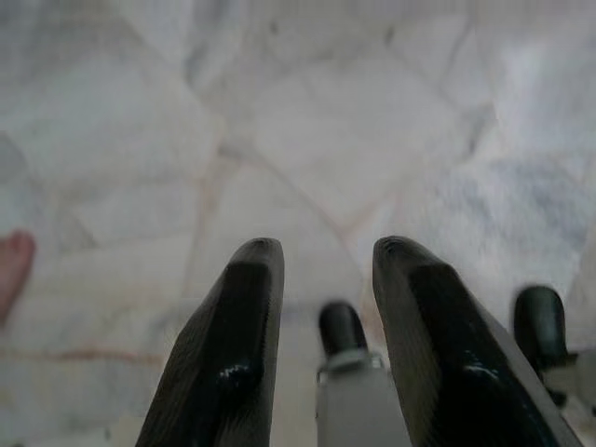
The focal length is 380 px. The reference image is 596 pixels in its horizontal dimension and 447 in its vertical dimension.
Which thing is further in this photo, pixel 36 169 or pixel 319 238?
pixel 36 169

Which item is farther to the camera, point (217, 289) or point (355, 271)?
point (355, 271)

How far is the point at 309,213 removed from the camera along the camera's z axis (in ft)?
2.25

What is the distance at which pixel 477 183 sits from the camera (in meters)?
0.67

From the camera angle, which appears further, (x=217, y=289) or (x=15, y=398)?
(x=15, y=398)

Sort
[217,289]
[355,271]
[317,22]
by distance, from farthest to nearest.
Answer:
[317,22]
[355,271]
[217,289]

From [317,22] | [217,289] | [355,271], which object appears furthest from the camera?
[317,22]

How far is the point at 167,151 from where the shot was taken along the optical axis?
0.76 m

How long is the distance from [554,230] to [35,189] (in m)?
1.02

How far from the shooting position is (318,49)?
2.538ft

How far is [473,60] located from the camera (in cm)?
71.6

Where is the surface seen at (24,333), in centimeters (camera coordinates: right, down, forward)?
(-56.2, 22.4, 76.3)

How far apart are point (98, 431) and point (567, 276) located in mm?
878

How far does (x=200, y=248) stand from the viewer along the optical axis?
0.70 m

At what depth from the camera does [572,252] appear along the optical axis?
0.63 m

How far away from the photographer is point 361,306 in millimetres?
651

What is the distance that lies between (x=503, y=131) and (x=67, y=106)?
901mm

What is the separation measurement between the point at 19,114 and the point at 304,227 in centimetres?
70.1

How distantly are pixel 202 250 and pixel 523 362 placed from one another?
67.3 cm

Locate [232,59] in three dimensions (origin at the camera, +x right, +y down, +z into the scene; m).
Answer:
(-0.143, -0.341, 0.778)

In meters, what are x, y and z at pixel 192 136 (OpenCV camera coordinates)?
(-0.218, -0.175, 0.755)

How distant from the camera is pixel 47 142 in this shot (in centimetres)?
82.7

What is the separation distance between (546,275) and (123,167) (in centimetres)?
82.2
